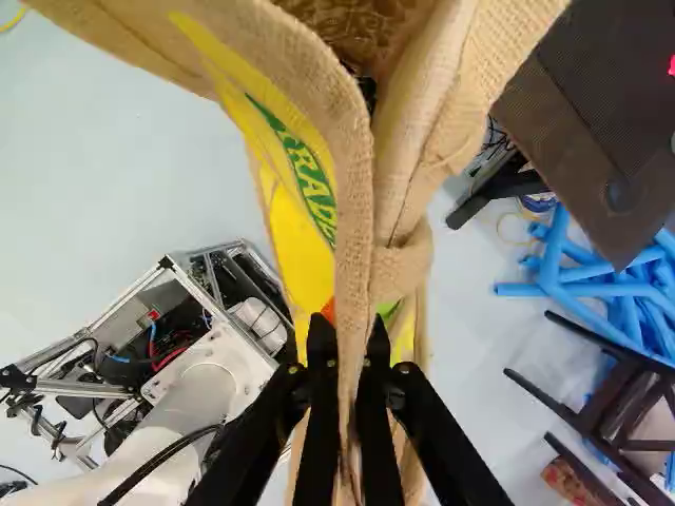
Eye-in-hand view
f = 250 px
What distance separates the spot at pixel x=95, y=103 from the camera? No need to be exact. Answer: About 918 mm
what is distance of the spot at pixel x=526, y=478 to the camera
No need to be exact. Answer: About 1486 mm
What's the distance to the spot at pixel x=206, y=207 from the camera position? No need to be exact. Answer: About 1034 mm
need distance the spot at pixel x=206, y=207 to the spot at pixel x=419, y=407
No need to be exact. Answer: About 1151 mm
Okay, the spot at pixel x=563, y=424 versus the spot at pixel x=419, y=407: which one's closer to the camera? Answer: The spot at pixel x=419, y=407
